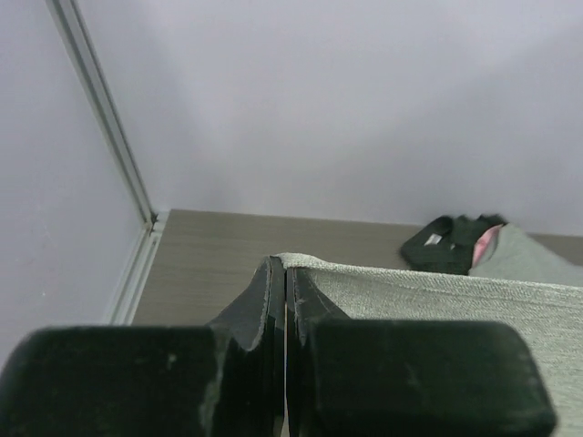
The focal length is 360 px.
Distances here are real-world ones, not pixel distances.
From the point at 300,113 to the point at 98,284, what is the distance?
19.26 inches

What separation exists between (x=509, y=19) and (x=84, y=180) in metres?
0.70

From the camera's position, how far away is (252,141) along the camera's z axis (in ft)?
2.26

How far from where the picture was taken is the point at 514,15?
0.49m

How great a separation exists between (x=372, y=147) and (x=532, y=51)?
283 millimetres

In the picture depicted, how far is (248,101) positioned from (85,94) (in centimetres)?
26.9

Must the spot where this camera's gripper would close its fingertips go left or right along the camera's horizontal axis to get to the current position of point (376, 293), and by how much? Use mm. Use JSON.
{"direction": "right", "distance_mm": 40}

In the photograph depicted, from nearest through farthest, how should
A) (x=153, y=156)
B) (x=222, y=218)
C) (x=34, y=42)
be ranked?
(x=34, y=42), (x=153, y=156), (x=222, y=218)

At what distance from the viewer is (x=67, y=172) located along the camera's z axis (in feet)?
1.83

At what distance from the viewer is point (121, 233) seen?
0.74 m

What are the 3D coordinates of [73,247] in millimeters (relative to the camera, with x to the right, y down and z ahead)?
(-360, 44, 583)

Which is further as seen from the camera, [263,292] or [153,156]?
[153,156]

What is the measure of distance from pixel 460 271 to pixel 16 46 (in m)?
0.83

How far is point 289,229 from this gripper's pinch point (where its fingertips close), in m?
0.68

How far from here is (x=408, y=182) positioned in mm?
752

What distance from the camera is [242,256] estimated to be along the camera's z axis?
77.4 centimetres

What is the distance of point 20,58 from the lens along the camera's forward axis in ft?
1.48

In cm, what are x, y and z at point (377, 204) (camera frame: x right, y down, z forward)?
(19.2, -3.6, 80.8)

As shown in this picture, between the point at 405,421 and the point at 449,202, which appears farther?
the point at 449,202

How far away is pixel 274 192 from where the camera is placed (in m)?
0.79

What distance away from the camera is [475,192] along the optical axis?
2.514 ft

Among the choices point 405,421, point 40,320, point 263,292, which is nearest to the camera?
point 405,421

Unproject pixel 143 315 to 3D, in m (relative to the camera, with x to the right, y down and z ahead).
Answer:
(-0.284, 0.181, 0.678)

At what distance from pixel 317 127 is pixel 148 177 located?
1.271 feet

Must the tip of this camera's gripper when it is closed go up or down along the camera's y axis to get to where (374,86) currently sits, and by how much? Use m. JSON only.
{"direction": "up", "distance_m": 0.239}

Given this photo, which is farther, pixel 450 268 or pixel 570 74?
pixel 450 268

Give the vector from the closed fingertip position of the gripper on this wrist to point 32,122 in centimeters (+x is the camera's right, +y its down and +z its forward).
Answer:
(-34.8, -15.1, 32.8)
